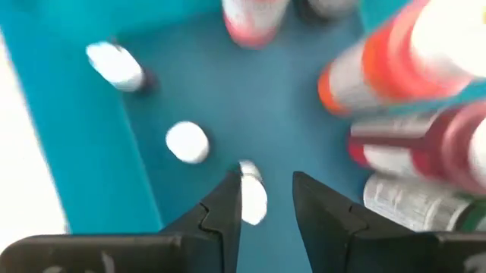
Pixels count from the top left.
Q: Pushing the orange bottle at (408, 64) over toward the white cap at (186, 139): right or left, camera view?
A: Left
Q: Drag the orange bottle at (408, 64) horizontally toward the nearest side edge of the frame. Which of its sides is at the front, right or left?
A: Right
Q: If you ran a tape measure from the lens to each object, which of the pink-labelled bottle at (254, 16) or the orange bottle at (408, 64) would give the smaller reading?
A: The orange bottle
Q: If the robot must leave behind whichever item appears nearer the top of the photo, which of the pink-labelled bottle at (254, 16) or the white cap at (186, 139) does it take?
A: The white cap
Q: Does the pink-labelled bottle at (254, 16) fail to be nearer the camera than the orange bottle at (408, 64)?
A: Yes
